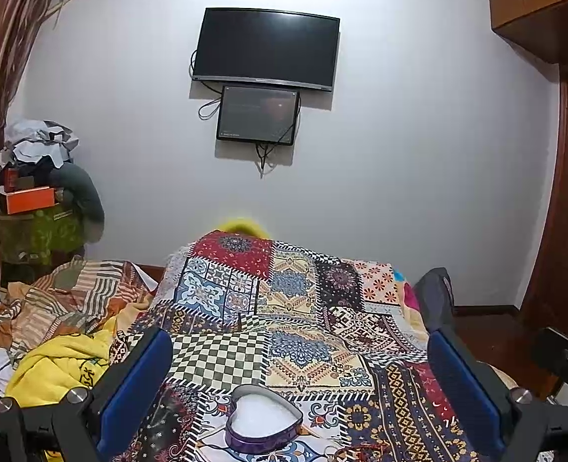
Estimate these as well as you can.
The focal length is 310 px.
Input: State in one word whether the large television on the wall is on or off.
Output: Off
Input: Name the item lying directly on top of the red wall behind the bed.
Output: The wall is pale grey, not red.
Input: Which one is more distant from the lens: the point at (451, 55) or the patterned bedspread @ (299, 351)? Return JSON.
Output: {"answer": "point at (451, 55)"}
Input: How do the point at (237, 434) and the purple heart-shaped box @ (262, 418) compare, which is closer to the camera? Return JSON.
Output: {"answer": "point at (237, 434)"}
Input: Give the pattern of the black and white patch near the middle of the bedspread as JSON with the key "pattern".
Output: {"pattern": "checkered"}
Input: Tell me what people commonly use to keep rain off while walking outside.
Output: An umbrella
